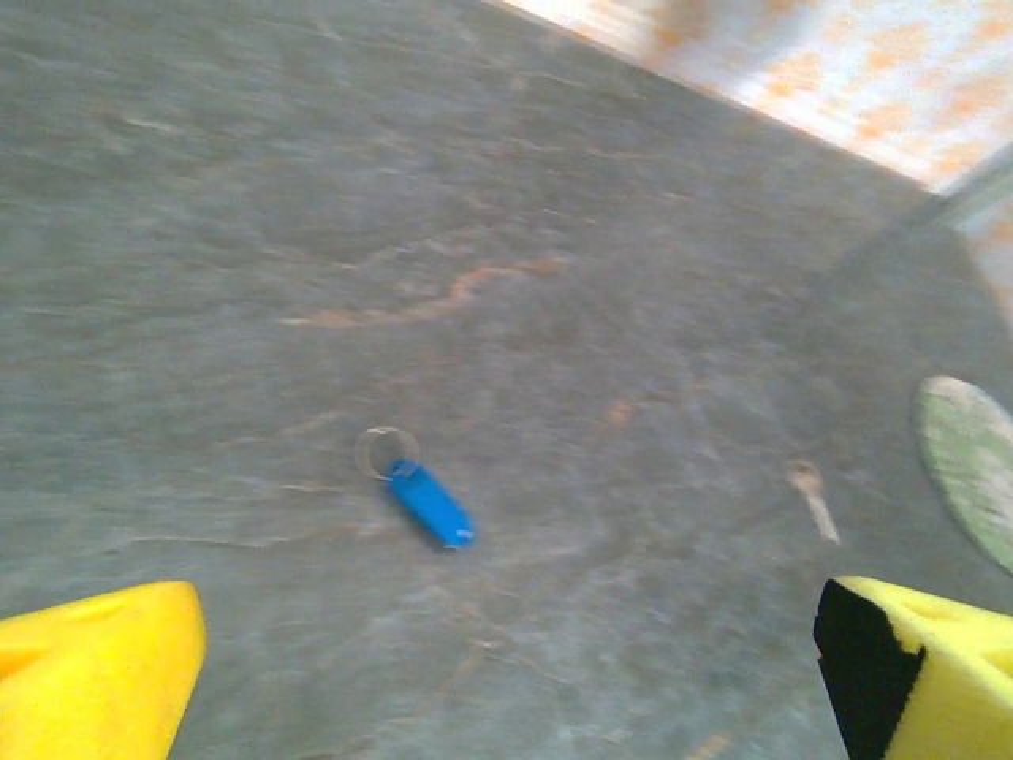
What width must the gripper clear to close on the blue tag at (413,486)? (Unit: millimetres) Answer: 17 millimetres
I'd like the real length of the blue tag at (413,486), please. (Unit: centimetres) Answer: 4.9 centimetres
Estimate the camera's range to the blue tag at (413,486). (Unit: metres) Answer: 0.273 metres
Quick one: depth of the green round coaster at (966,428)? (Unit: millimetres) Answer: 525 millimetres
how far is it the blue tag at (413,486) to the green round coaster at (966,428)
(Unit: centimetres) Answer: 50.3 centimetres
